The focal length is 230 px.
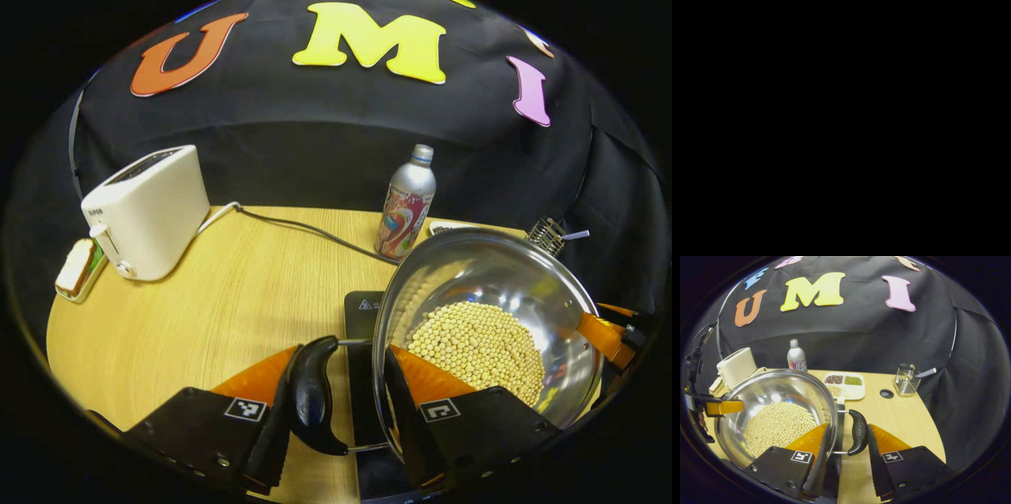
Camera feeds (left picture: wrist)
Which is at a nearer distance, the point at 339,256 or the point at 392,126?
the point at 339,256

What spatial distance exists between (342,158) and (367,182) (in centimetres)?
8.4

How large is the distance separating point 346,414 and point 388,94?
60.1 centimetres

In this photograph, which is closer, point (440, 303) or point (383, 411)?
point (383, 411)

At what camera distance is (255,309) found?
0.23 meters

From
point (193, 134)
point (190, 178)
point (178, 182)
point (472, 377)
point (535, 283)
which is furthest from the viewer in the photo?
point (193, 134)

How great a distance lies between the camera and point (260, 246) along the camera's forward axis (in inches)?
12.41

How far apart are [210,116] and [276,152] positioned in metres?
0.19

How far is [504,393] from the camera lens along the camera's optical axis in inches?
2.32

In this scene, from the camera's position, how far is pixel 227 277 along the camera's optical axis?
26.6 cm

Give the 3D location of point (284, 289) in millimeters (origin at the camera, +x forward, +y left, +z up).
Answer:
(261, 62, -51)

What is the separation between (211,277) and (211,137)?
1.188 ft

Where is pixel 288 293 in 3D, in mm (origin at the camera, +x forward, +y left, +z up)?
(258, 57, -55)

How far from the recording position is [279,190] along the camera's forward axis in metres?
0.49

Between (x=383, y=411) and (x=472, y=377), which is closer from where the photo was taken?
(x=383, y=411)

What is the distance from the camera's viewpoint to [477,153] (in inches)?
17.27

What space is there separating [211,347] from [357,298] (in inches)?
6.65

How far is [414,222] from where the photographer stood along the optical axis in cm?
27.4

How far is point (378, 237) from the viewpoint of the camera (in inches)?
12.42

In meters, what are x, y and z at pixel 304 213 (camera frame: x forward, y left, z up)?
(0.388, 0.057, 0.078)

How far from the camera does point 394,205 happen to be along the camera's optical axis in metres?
0.27

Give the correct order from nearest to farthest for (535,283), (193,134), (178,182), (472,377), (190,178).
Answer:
1. (472,377)
2. (535,283)
3. (178,182)
4. (190,178)
5. (193,134)

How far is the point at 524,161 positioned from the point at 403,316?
62.9 centimetres
